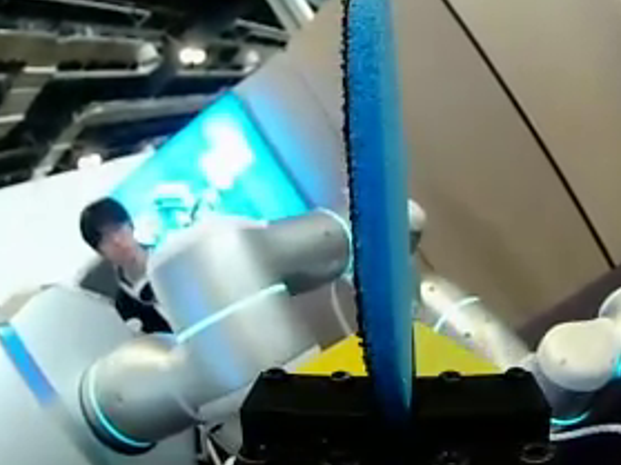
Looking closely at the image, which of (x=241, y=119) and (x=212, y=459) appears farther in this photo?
(x=212, y=459)

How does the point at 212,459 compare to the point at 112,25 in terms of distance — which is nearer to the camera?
the point at 212,459

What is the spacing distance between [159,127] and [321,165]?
4987 millimetres

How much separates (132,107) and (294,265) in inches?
246.32

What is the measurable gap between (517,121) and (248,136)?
1.110m

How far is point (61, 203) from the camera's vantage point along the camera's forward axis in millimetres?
3153

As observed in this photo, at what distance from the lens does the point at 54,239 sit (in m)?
2.989

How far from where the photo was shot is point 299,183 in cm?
205.8

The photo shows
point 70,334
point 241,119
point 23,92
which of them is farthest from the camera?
point 23,92

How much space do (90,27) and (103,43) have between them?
27.4cm

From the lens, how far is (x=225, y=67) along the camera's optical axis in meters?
6.362

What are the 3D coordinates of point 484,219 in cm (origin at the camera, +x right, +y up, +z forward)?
(68.6, 4.3, 177.5)

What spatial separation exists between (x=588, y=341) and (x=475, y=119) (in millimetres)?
1279

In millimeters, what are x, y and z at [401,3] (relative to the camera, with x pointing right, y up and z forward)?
(316, 833, 1537)

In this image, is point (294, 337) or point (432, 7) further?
point (432, 7)

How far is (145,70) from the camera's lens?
586.1cm

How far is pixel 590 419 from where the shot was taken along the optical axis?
54.3 cm

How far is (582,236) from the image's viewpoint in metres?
1.549

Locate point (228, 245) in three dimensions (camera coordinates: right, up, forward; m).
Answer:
(-0.077, -0.014, 0.433)

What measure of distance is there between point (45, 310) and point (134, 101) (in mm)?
6109

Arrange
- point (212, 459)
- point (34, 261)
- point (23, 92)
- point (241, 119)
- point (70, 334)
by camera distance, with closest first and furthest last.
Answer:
point (70, 334), point (241, 119), point (212, 459), point (34, 261), point (23, 92)

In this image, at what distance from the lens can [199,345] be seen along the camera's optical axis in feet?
1.364

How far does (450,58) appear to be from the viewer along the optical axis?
1531mm
